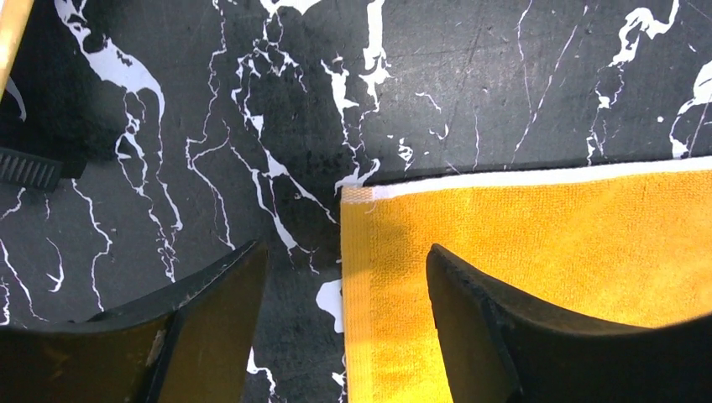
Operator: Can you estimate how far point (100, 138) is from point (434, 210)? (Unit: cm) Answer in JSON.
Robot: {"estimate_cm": 14.6}
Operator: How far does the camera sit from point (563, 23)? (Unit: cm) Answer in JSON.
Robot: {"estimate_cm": 14.4}
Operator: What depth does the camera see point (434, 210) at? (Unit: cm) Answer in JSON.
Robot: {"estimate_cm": 16.5}
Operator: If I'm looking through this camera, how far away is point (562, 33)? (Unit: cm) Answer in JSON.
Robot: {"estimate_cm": 14.5}
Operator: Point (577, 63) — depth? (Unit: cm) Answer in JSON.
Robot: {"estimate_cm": 14.9}
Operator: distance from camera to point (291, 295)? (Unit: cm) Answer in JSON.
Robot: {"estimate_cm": 17.6}
